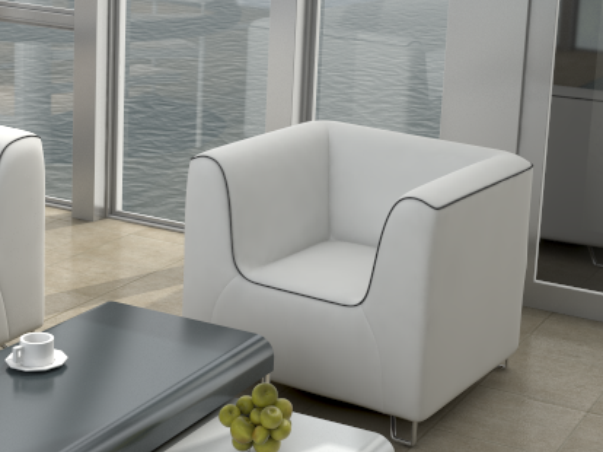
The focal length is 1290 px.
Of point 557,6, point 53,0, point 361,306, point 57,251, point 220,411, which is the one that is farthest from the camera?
point 53,0

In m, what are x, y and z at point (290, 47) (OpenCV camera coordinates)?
(-0.04, -0.68, 4.89)

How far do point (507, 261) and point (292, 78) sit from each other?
145 centimetres

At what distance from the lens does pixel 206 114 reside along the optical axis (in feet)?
17.3

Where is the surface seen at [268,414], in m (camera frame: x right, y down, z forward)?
(-0.07, 0.39, 2.77)

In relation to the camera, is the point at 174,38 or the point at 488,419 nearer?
the point at 488,419

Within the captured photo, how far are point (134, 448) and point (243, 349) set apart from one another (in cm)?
48

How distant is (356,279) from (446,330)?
0.32 meters

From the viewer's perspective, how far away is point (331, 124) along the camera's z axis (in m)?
4.19

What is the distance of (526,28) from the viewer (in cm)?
443

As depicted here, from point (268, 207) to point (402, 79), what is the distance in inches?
46.9

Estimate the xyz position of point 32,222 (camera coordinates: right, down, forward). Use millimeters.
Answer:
(-794, -16, 3956)

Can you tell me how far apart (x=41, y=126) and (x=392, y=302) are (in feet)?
8.85

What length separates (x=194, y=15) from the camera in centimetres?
520

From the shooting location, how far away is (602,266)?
4526 mm

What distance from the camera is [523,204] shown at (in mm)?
3835

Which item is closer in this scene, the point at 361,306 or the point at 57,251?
the point at 361,306

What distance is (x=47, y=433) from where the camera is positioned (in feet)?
8.84

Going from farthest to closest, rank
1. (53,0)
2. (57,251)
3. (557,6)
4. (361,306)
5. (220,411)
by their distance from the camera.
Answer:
(53,0) > (57,251) > (557,6) > (361,306) > (220,411)

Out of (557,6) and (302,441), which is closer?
(302,441)

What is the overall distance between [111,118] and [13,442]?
9.76 feet

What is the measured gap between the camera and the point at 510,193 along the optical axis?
3733 millimetres

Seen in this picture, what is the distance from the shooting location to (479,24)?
4506 millimetres
